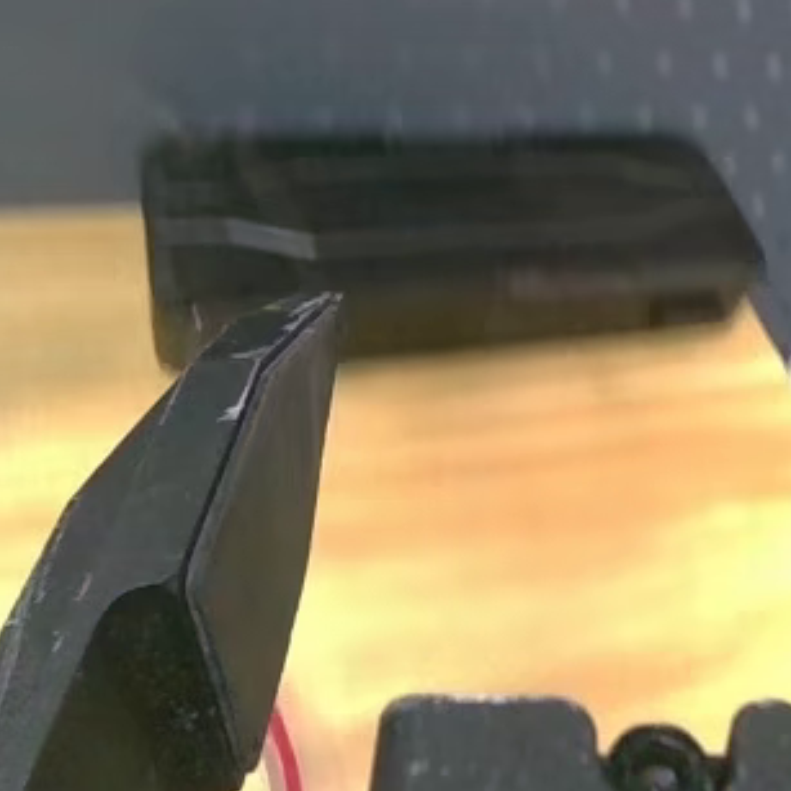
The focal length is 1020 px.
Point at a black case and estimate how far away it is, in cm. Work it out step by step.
Location: (439, 240)
Edges: (147, 253), (749, 226)
Size in pixels = √((749 - 147)² + (253 - 226)²) = 603 px
Physical size ≈ 19.9 cm
Depth = focal length · physical size / size in pixels = 1020 · 19.9 / 603 = 33.7 cm
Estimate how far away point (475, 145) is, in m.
0.355
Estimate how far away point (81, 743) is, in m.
0.069
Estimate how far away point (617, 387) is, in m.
0.335
